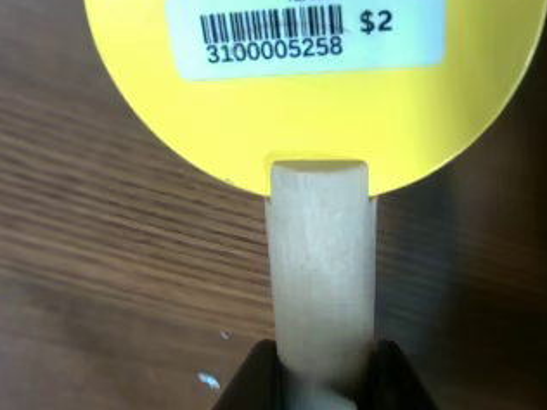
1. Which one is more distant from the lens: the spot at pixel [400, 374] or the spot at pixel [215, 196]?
I think the spot at pixel [215, 196].
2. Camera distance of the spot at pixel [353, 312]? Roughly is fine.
The spot at pixel [353, 312] sits about 8cm away.
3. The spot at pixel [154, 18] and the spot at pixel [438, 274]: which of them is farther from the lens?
The spot at pixel [438, 274].
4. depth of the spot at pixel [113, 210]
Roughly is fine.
I'd estimate 13cm.
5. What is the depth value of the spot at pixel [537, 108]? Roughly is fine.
I'd estimate 11cm.
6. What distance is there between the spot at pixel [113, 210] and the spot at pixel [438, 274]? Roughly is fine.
Roughly 8cm in a straight line.
